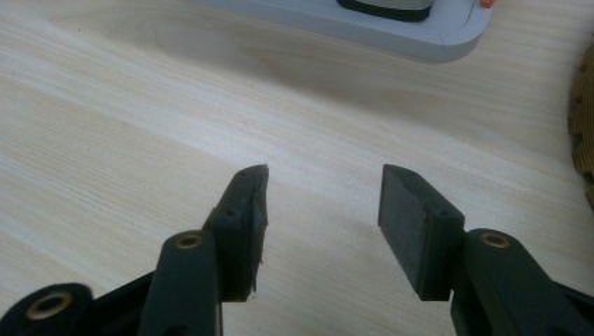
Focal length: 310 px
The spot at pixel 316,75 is 0 inches above the table.
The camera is 6 inches above the table.
